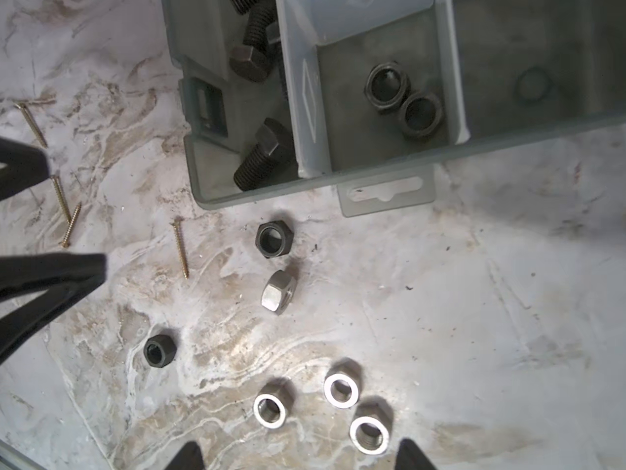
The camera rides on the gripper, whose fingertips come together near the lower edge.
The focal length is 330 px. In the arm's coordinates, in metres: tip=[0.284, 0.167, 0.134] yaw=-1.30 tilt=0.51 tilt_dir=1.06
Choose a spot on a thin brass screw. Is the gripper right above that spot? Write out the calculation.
Thin brass screw: pixel (21, 105)
Spot straight below the gripper: (368, 333)
Error right in the picture ≈ -0.287 m
Error up in the picture ≈ 0.155 m
Picture right, in the arm's axes = (cos(yaw), sin(yaw)) = (cos(-1.30), sin(-1.30)) = (0.267, -0.964)
Picture up, in the arm's axes = (-sin(yaw), cos(yaw)) = (0.964, 0.267)
Move = error right · picture right + error up · picture up = -0.287 · (0.267, -0.964) + 0.155 · (0.964, 0.267) = (0.073, 0.318) m
Target = tip + move = (0.284, 0.167) + (0.073, 0.318) = (0.357, 0.485) m
Distance to move = √(0.073² + 0.318²) = 0.326 m
Lined up (within 0.02 m)? 0.326 ≥ 0.02, so no
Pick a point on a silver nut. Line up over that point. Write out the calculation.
Silver nut: pixel (278, 290)
Spot straight below the gripper: (368, 333)
Error right in the picture ≈ -0.048 m
Error up in the picture ≈ 0.026 m
Picture right, in the arm's axes = (cos(yaw), sin(yaw)) = (cos(-1.30), sin(-1.30)) = (0.267, -0.964)
Picture up, in the arm's axes = (-sin(yaw), cos(yaw)) = (0.964, 0.267)
Move = error right · picture right + error up · picture up = -0.048 · (0.267, -0.964) + 0.026 · (0.964, 0.267) = (0.012, 0.053) m
Target = tip + move = (0.284, 0.167) + (0.012, 0.053) = (0.296, 0.220) m
Distance to move = √(0.012² + 0.053²) = 0.054 m
Lined up before the move (within 0.02 m)? 0.054 ≥ 0.02, so no
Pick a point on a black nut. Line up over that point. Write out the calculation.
Black nut: pixel (275, 235)
Spot straight below the gripper: (368, 333)
Error right in the picture ≈ -0.059 m
Error up in the picture ≈ 0.056 m
Picture right, in the arm's axes = (cos(yaw), sin(yaw)) = (cos(-1.30), sin(-1.30)) = (0.267, -0.964)
Picture up, in the arm's axes = (-sin(yaw), cos(yaw)) = (0.964, 0.267)
Move = error right · picture right + error up · picture up = -0.059 · (0.267, -0.964) + 0.056 · (0.964, 0.267) = (0.038, 0.072) m
Target = tip + move = (0.284, 0.167) + (0.038, 0.072) = (0.322, 0.239) m
Distance to move = √(0.038² + 0.072²) = 0.081 m
Lined up before the move (within 0.02 m)? 0.081 ≥ 0.02, so no
